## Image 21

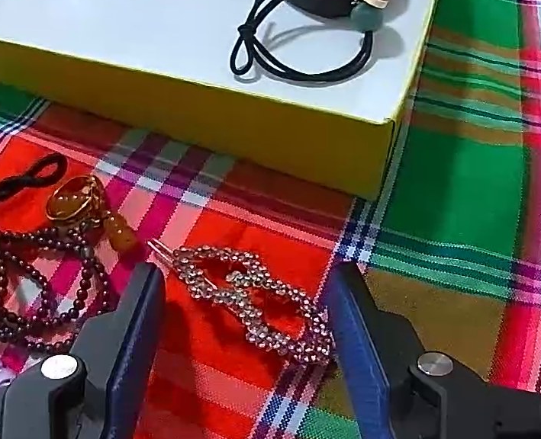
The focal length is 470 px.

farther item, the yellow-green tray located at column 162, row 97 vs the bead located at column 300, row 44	The bead.
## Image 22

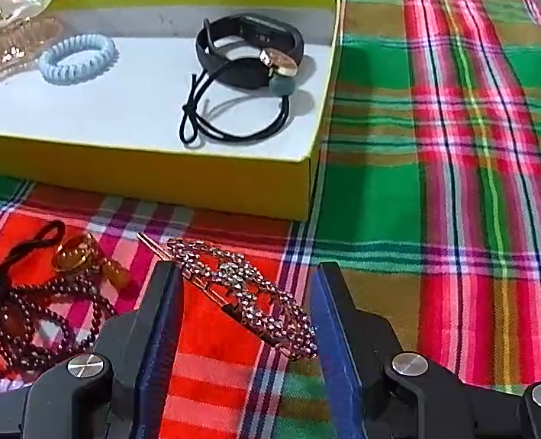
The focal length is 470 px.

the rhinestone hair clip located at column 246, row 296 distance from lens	128 millimeters.
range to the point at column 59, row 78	260 millimeters.
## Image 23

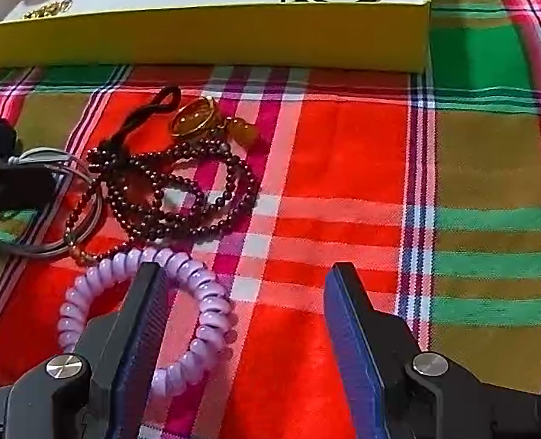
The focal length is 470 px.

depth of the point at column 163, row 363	133 millimeters.
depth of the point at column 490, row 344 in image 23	121 millimeters.
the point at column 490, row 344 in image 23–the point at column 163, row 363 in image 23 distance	95 millimeters.
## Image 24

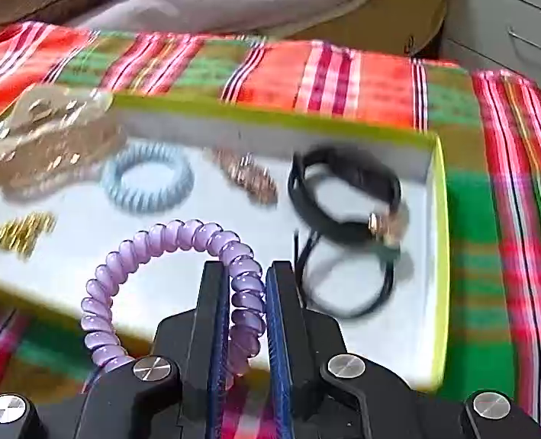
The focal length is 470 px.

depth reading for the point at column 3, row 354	198 millimeters.
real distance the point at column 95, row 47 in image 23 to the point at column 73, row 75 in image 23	23 millimeters.
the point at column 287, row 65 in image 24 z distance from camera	345 millimeters.
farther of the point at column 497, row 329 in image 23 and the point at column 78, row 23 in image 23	The point at column 78, row 23 in image 23.
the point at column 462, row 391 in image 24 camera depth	192 millimeters.
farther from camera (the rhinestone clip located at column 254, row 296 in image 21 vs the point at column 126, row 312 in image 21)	The rhinestone clip located at column 254, row 296 in image 21.
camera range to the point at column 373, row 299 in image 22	166 millimeters.
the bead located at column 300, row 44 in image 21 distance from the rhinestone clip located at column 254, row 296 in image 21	106 millimeters.
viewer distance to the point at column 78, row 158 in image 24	281 millimeters.
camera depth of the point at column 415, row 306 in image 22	163 millimeters.
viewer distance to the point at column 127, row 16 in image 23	180 millimeters.
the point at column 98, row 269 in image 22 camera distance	176 millimeters.
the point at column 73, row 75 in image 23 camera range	214 millimeters.
